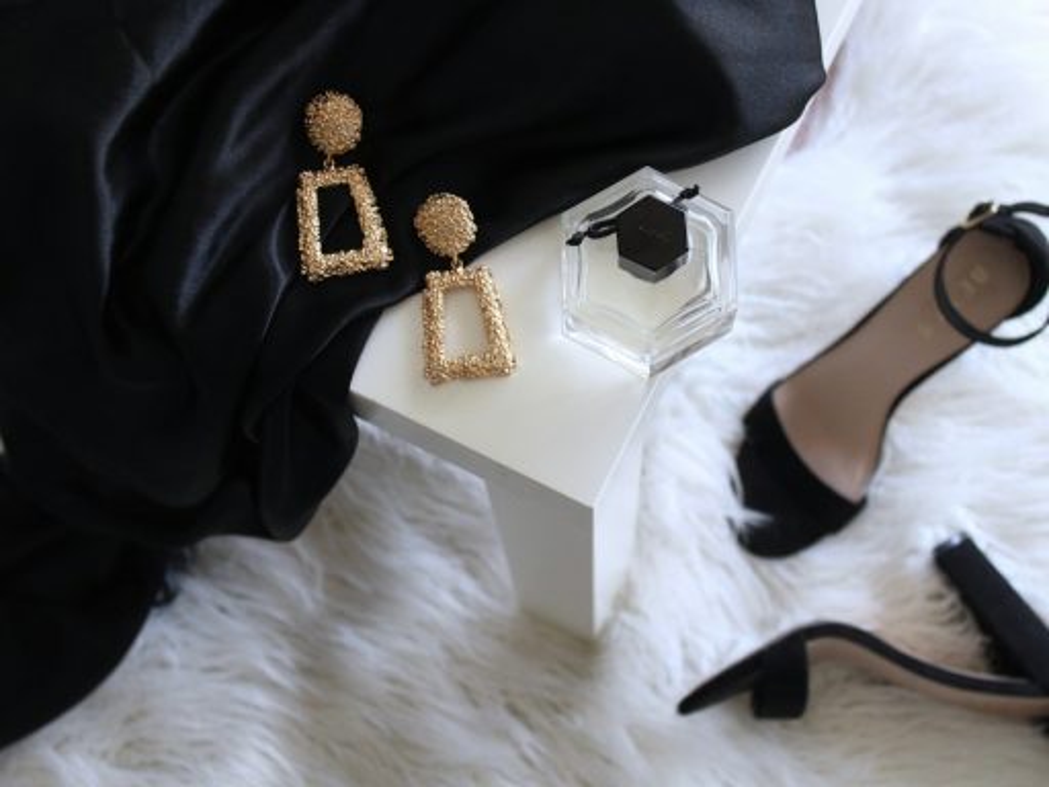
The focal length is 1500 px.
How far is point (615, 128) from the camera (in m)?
0.580
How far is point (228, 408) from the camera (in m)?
0.571
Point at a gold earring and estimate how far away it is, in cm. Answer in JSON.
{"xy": [453, 242], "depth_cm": 57.8}
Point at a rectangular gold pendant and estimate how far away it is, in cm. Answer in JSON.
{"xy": [365, 218], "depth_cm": 57.9}
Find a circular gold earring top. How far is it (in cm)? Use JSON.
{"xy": [445, 226], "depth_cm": 57.8}
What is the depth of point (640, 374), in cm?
56.7
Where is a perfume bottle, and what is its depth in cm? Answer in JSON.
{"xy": [648, 271], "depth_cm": 56.3}
